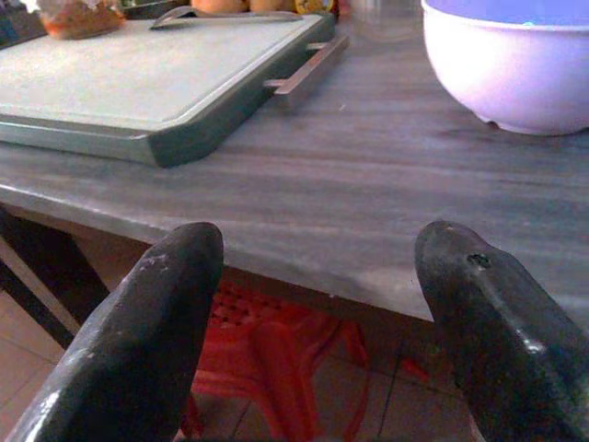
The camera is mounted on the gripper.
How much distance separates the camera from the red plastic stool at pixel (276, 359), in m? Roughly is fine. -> 0.46
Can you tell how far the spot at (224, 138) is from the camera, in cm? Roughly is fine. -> 24
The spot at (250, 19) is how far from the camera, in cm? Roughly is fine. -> 42
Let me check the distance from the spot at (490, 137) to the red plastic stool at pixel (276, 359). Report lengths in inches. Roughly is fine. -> 14
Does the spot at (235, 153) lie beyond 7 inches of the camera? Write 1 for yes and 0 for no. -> 1
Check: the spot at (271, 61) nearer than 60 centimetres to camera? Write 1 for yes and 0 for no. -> 1
